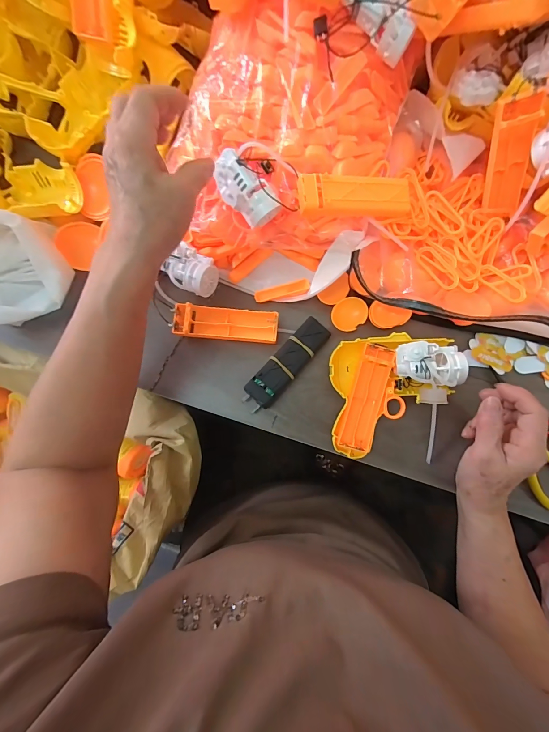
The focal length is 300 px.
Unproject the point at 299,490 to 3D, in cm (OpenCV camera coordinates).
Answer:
(3.6, 17.2, 40.5)

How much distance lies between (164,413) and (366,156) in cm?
35.5

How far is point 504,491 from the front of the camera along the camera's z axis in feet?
0.84

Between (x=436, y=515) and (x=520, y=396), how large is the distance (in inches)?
10.53

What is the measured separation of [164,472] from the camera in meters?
0.36

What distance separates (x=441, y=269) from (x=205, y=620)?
0.37 meters

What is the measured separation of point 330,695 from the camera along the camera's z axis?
155 mm

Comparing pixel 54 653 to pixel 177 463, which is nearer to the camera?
pixel 54 653

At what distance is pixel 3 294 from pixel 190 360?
0.635 ft

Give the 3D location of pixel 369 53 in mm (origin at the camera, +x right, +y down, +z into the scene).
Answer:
(87, -278, 284)

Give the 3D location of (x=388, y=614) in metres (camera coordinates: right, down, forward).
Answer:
(0.080, 0.174, 0.197)

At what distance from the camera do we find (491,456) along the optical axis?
251 millimetres

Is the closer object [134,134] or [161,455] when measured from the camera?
[134,134]

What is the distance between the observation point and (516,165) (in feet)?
0.97

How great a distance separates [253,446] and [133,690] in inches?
12.04

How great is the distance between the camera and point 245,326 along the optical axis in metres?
0.34

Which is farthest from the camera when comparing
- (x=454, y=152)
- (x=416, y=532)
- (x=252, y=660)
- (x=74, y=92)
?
(x=416, y=532)

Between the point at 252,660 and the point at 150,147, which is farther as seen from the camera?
the point at 150,147

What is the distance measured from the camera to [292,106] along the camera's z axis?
290 millimetres

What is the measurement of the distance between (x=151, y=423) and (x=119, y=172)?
252 millimetres

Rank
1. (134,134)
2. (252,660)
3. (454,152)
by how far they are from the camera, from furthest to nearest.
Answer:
1. (454,152)
2. (134,134)
3. (252,660)

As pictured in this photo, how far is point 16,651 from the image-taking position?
5.89 inches

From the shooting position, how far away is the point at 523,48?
11.35 inches
